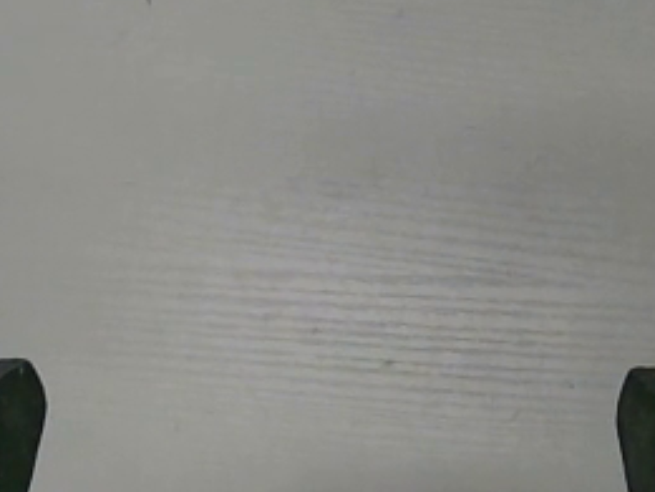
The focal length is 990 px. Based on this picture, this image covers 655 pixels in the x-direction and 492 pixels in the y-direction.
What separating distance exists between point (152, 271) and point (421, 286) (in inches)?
3.67

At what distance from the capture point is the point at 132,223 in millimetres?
348

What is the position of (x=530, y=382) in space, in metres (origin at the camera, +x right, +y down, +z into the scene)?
(0.067, 0.045, 0.323)

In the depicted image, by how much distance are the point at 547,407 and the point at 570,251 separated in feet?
0.17

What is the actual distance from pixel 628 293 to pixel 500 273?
1.69 inches

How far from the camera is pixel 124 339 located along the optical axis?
341 millimetres

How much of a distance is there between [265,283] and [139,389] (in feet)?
0.18

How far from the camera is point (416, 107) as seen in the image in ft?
1.13

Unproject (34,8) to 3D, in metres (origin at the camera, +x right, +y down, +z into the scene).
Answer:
(-0.107, -0.087, 0.368)

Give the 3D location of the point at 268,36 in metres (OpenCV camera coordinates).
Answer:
(-0.021, -0.074, 0.355)

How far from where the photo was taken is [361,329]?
0.33 metres

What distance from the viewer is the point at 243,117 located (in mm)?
350

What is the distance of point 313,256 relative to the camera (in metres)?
0.34

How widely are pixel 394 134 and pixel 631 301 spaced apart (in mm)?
98

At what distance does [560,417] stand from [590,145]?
0.304 ft

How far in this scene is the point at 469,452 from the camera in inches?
12.63

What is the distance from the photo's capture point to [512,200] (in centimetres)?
33.4

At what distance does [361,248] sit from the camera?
1.106 feet
